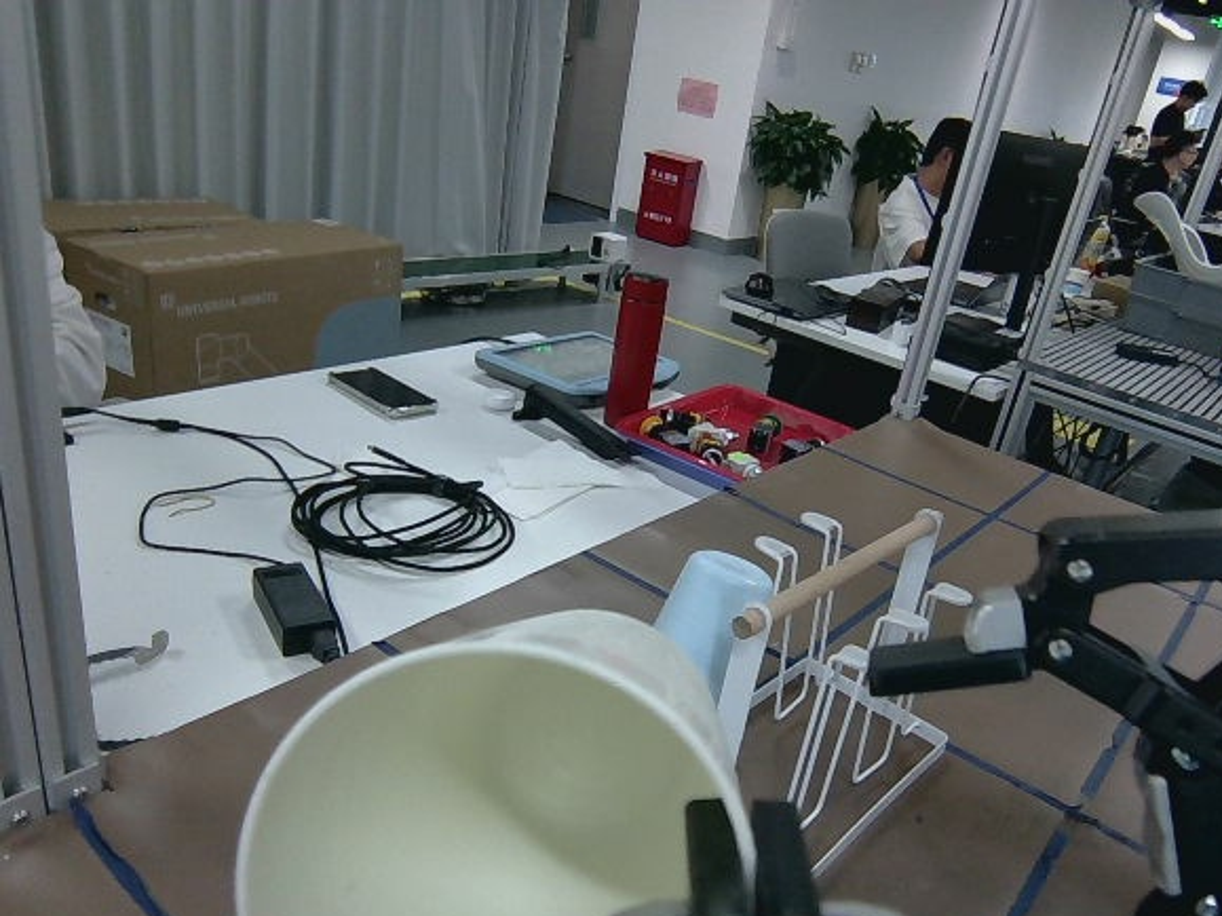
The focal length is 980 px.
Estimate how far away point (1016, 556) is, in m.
1.088
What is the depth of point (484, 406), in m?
1.412
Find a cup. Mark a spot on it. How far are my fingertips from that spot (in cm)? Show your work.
Where the fingertips would meet: at (756, 861), depth: about 16.0 cm
Cup: at (486, 792), depth: about 21.0 cm
Forward = object depth - fingertip depth = 21.0 - 16.0 = 5.0 cm
Right of the fingertips: about -5.4 cm
Down from the fingertips: about 0.3 cm
Total distance = sqrt(forward^2 + right^2 + down^2) = sqrt(5.0^2 + (-5.4)^2 + 0.3^2) = 7.4 cm
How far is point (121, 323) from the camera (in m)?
2.652
